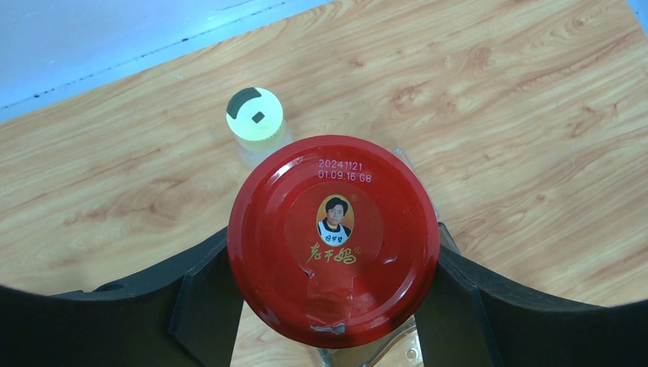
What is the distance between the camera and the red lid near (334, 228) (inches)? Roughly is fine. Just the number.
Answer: 4
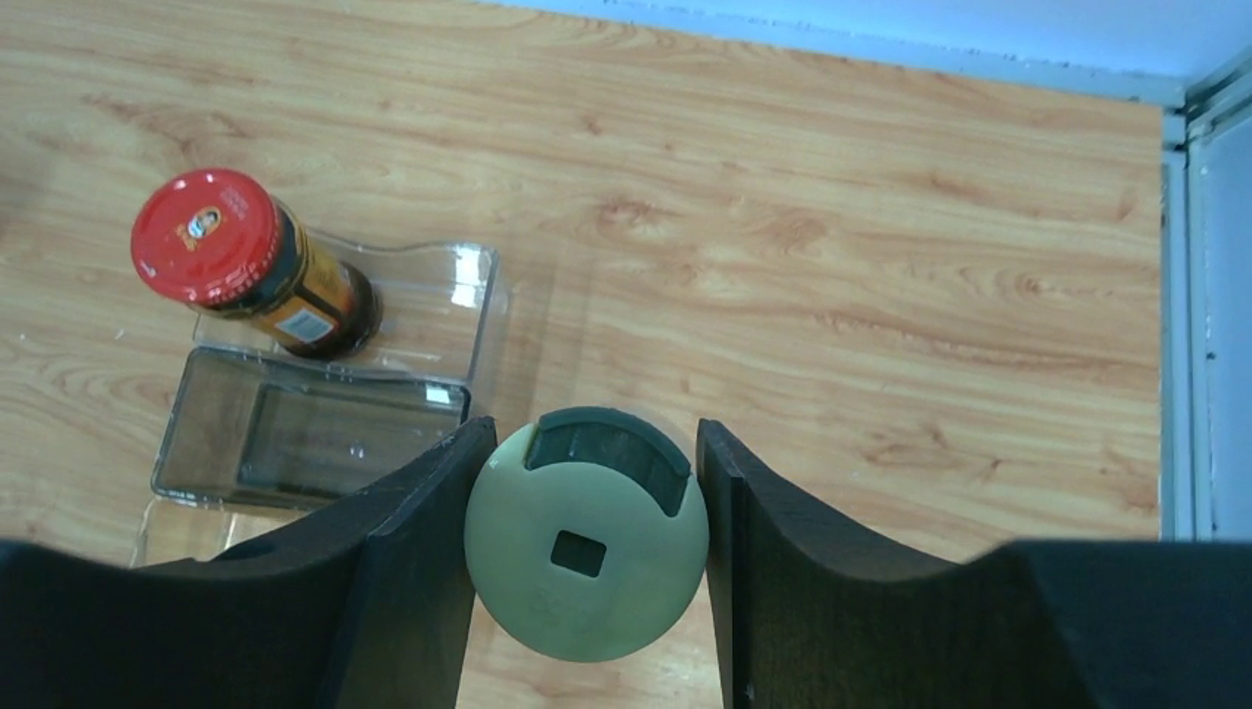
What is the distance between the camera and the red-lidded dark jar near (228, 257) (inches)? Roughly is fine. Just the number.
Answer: 11
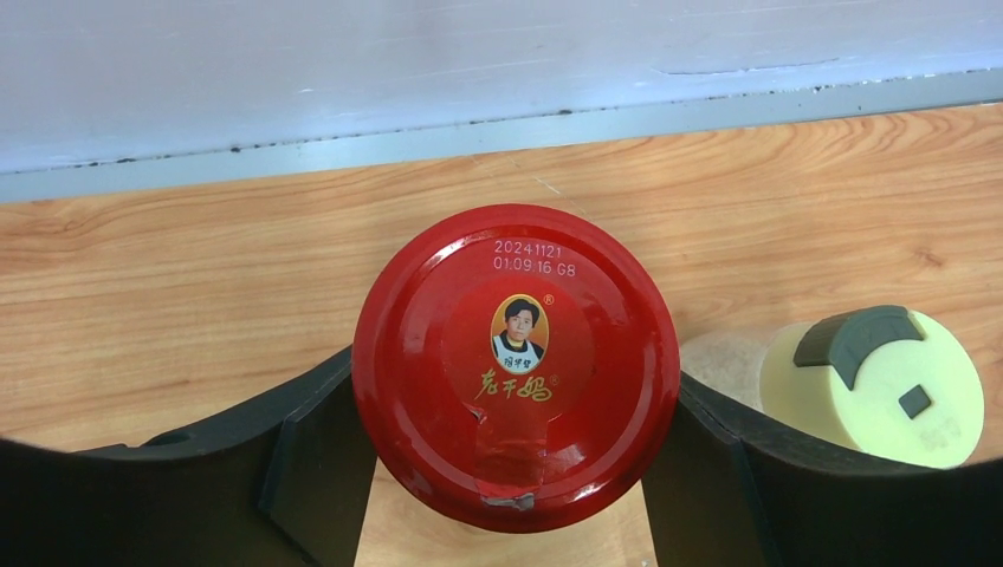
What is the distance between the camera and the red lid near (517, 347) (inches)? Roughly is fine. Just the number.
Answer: 4
